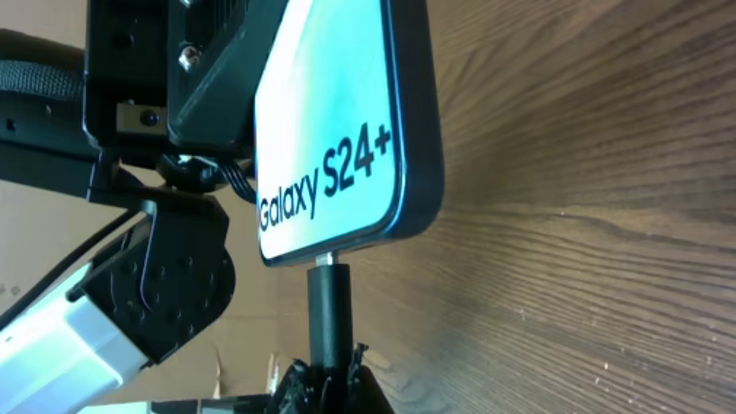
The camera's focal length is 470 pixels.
Input: At what distance from the camera does pixel x=115, y=290 appear?
a. 221 millimeters b. 434 millimeters c. 609 millimeters d. 310 millimeters
Output: a. 221 millimeters
Input: At what distance from the camera does pixel x=449, y=123 appear?
a. 407 millimeters b. 765 millimeters c. 217 millimeters
Output: a. 407 millimeters
Input: At what distance from the camera does pixel x=669, y=264 appear?
a. 868 millimeters b. 450 millimeters c. 233 millimeters
Output: c. 233 millimeters
